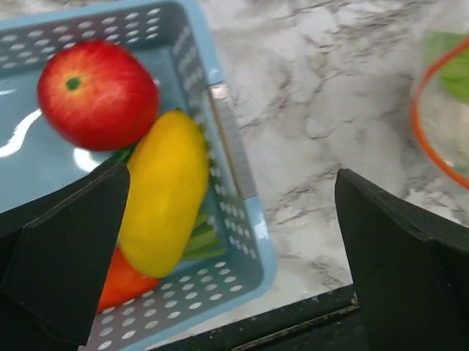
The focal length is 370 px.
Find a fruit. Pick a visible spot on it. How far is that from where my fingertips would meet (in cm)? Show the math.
Where the fingertips would meet: pixel (228, 178), depth ≈ 14.9 cm
Fruit: pixel (97, 94), depth ≈ 22.5 cm
Forward = object depth − fingertip depth = 22.5 − 14.9 = 7.6 cm
Right of the fingertips ≈ -8.4 cm
Down from the fingertips ≈ -4.2 cm
Distance = √(forward² + right² + down²) = √(7.6² + (-8.4)² + (-4.2)²) = 12.1 cm
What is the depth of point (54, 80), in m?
0.225
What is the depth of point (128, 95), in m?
0.234
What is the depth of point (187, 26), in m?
0.244
